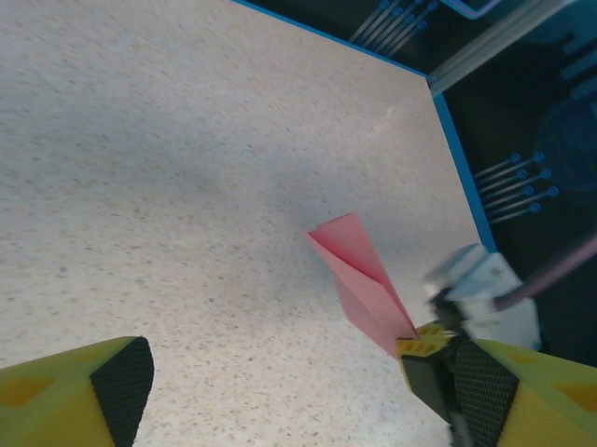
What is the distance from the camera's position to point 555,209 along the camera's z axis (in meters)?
0.69

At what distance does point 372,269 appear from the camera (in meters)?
0.30

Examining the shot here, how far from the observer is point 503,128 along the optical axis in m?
0.77

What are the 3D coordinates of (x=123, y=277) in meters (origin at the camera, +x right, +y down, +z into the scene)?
(-0.163, 0.051, 0.338)

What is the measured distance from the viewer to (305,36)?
630 millimetres

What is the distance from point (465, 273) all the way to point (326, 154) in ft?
1.22

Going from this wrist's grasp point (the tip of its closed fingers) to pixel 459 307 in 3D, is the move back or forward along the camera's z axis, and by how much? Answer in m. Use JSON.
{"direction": "forward", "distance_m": 0.111}

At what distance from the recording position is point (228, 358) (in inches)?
14.42

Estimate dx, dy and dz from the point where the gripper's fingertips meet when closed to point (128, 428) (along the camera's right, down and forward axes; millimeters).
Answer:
(-40, 13, -12)

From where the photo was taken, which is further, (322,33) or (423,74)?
(423,74)

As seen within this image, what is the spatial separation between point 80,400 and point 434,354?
238 millimetres

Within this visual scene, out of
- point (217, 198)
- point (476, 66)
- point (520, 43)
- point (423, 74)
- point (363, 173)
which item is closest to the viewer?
point (217, 198)

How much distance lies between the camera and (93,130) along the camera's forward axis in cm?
36.8

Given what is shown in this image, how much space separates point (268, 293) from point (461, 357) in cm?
34.0

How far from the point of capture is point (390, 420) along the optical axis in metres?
0.45

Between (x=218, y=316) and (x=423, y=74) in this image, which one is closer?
(x=218, y=316)

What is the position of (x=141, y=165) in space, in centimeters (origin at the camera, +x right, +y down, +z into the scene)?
(-16.7, -6.1, 38.4)

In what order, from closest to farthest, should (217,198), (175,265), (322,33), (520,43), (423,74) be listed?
(175,265)
(217,198)
(322,33)
(520,43)
(423,74)

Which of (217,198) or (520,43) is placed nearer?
(217,198)

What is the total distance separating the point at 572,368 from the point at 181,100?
455mm

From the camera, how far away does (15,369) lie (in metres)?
0.07

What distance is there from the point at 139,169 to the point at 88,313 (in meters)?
0.15

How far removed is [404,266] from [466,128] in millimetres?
455

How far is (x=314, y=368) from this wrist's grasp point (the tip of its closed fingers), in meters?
0.35

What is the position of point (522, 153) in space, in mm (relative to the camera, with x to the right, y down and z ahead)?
(462, -144, 741)

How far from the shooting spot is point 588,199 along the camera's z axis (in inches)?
25.67

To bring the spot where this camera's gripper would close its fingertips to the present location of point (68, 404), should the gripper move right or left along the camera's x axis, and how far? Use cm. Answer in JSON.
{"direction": "left", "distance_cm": 4.1}
